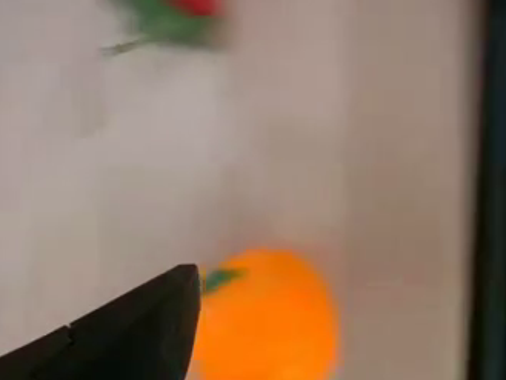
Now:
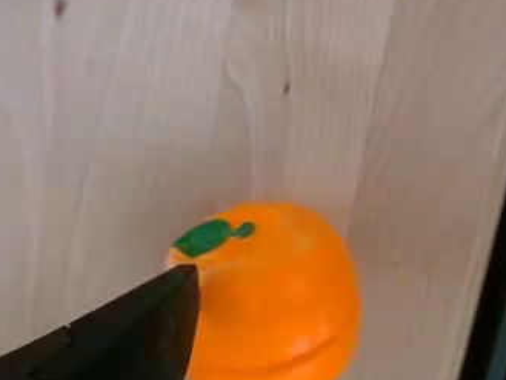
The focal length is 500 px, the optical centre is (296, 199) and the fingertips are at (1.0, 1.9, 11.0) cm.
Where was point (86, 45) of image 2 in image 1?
[118, 143]
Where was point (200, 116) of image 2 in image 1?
[210, 185]
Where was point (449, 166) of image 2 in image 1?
[415, 192]
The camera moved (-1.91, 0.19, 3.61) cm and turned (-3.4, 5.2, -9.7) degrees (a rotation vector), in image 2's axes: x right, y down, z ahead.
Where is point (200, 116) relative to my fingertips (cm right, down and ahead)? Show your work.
In image 1: (210, 185)
Lens distortion: small
Without the rotation = (210, 185) rotated by (3.4, -5.2, 9.7) degrees = (168, 136)
Parallax in x = 168 - 200 = -32 px
Pixels from centre = 168 - 296 = -128 px
Depth = (focal length · move right - pixels from centre · move ahead) / parallax = (500 · (-1.91) - (-128) · 3.61) / (-32) = (-955 - (-462.08)) / (-32) = -492.92 / (-32) = 15.4 cm
Right of the camera = (x - centre x) · depth / focal length = (200 - 296) · 15.4 / 500 = -3.0 cm
Down from the camera = (y - centre y) · depth / focal length = (116 - 199) · 15.4 / 500 = -2.6 cm
Offset = (right, down, depth) - fingertips = (-3.0, -2.6, 15.4) - (1.0, 1.9, 11.0) = (-4.0, -4.5, 4.4) cm
Is that point where the fingertips would close? no
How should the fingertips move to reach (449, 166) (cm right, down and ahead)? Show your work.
In image 1: (415, 192)
Lens distortion: small
Without the rotation = (415, 192) rotated by (3.4, -5.2, 9.7) degrees = (370, 179)
Parallax in x = 370 - 449 = -79 px
Pixels from centre = 370 - 296 = 74 px
Depth = (focal length · move right - pixels from centre · move ahead) / parallax = (500 · (-1.91) - 74 · 3.61) / (-79) = (-955 - 267.14) / (-79) = -1222.14 / (-79) = 15.5 cm
Right of the camera = (x - centre x) · depth / focal length = (449 - 296) · 15.5 / 500 = 4.7 cm
Down from the camera = (y - centre y) · depth / focal length = (166 - 199) · 15.5 / 500 = -1.0 cm
Offset = (right, down, depth) - fingertips = (4.7, -1.0, 15.5) - (1.0, 1.9, 11.0) = (3.7, -2.9, 4.5) cm
Is that point where the fingertips would close? no
